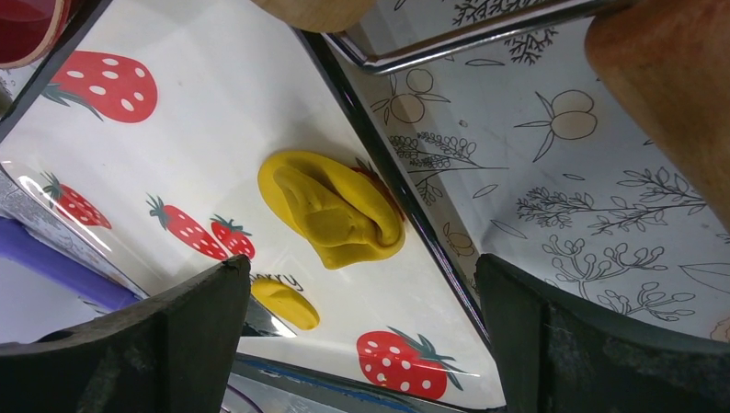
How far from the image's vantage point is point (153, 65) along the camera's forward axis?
0.161 m

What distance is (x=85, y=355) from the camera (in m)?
0.062

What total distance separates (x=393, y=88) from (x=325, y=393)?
0.366 metres

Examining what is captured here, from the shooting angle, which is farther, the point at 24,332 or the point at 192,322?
the point at 24,332

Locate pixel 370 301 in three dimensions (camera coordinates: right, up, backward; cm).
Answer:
(0.3, -5.3, -22.0)

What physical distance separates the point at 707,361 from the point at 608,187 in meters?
0.075

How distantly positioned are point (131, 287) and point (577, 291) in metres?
0.510

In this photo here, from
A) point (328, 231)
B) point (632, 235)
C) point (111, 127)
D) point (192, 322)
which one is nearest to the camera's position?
point (192, 322)

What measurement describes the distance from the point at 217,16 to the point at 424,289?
0.456 ft

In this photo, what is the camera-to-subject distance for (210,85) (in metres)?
0.154

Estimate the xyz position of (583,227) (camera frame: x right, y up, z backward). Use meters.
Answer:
(0.070, -0.007, -0.127)

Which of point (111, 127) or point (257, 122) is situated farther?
point (111, 127)

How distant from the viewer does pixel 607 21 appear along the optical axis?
0.221 ft

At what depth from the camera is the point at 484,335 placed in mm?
170

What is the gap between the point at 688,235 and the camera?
4.42 inches

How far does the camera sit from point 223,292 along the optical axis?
0.121 meters

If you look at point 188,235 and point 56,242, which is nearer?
point 188,235

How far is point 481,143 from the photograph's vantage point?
12.2 centimetres

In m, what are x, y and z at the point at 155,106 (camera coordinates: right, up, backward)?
(-0.096, 0.046, -0.181)

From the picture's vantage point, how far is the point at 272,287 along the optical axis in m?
0.263

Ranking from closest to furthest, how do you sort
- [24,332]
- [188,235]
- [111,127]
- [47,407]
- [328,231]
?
[47,407]
[328,231]
[111,127]
[188,235]
[24,332]

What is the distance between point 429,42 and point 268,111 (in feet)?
0.269
